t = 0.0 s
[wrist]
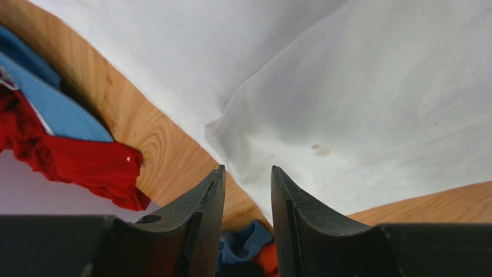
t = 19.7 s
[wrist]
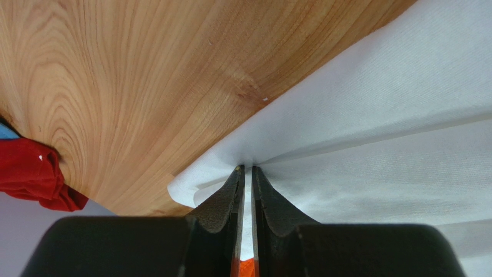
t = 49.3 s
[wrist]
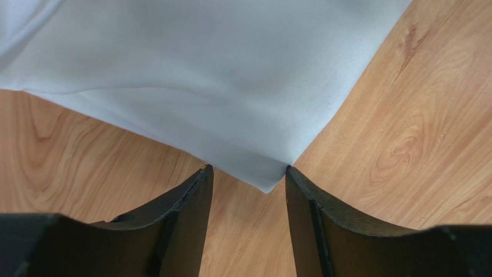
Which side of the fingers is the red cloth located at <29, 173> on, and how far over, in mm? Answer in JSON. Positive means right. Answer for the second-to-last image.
{"right_mm": -227}

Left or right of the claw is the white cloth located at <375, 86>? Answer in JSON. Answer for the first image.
{"estimate": "right"}

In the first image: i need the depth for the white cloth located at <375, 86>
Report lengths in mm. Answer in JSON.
{"estimate_mm": 127}

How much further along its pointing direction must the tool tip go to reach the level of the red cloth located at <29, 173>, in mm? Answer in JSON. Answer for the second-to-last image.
{"estimate_mm": 54}

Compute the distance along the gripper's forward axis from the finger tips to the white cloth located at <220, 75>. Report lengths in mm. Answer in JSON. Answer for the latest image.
{"estimate_mm": 25}

